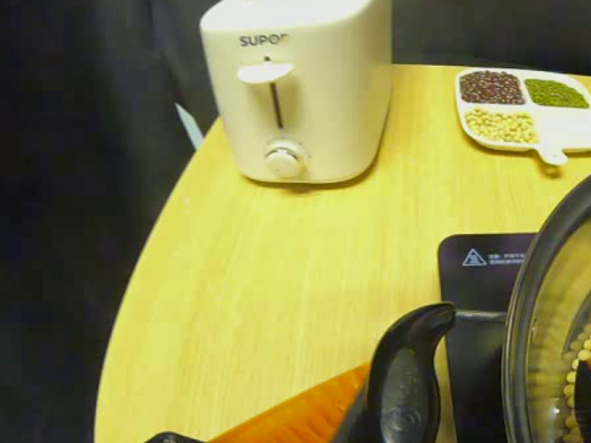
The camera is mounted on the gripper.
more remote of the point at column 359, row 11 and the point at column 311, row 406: point at column 359, row 11
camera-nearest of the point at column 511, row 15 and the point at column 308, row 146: point at column 308, row 146
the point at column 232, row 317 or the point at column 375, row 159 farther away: point at column 375, row 159
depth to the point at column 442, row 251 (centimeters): 23.3
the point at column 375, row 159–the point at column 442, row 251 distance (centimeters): 15.2
